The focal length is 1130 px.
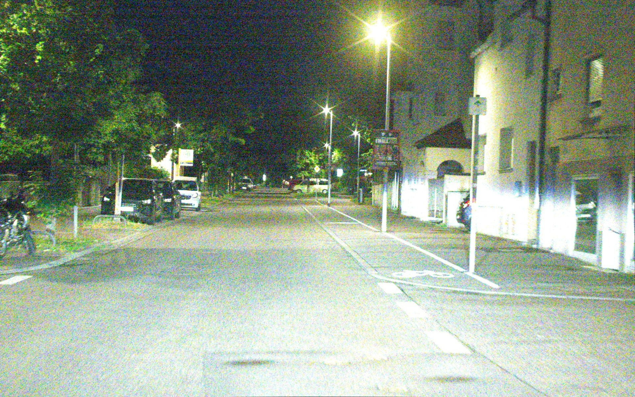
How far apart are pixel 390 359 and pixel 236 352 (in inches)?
54.5

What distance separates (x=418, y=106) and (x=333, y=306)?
3755 centimetres

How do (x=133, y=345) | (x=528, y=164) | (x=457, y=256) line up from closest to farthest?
1. (x=133, y=345)
2. (x=457, y=256)
3. (x=528, y=164)

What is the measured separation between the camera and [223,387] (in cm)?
844

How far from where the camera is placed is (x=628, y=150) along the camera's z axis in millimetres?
20168

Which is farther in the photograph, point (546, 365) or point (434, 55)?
point (434, 55)

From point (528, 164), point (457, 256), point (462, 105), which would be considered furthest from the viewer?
point (462, 105)

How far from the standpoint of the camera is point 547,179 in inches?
1004

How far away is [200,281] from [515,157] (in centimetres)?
1497

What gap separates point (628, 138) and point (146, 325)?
11.2m

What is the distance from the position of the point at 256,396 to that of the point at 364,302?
253 inches

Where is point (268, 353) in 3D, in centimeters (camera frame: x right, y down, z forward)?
(-42, 142, 1017)

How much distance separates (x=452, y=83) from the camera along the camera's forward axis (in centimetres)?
4721

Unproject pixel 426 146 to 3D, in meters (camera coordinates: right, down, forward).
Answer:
(4.81, -2.08, 49.25)

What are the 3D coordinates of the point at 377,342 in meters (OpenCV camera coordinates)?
(0.60, 1.43, 11.04)

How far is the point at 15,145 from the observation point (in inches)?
1399

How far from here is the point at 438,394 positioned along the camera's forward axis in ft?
27.3

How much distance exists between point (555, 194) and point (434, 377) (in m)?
16.9

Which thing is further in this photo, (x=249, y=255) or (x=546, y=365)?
(x=249, y=255)

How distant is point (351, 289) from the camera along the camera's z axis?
1617 cm

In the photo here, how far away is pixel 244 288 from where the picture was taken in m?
16.1

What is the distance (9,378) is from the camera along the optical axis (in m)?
8.71

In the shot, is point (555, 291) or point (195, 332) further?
point (555, 291)
